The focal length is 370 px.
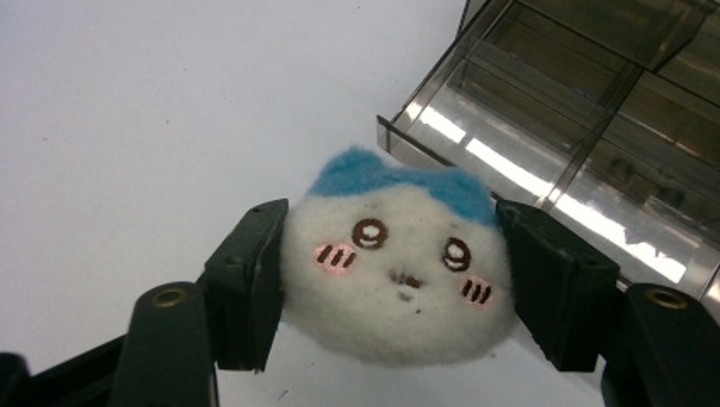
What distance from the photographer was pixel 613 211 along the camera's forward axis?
0.197 m

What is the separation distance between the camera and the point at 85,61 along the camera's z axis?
0.789 feet

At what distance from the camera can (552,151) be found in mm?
210

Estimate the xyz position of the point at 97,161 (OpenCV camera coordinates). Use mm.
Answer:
(-155, -25, 217)

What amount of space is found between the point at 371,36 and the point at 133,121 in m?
0.158

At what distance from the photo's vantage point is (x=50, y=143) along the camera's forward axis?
222mm

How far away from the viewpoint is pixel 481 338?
0.082 meters

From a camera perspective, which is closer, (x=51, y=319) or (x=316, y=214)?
(x=316, y=214)

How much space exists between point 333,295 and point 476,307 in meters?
0.032

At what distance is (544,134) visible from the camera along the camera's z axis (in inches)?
8.21

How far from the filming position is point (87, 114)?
228 mm

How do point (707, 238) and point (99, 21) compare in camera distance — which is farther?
point (99, 21)

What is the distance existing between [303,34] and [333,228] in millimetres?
197

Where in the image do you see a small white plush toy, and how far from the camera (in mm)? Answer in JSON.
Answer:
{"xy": [399, 268], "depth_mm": 82}

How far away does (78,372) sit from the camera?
0.057m

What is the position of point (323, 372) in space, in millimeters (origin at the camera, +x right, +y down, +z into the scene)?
(-17, 81, 177)

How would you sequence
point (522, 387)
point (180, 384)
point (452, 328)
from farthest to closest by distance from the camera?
1. point (522, 387)
2. point (452, 328)
3. point (180, 384)

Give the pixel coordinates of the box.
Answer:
(586, 128)

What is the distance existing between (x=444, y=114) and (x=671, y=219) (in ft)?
0.433
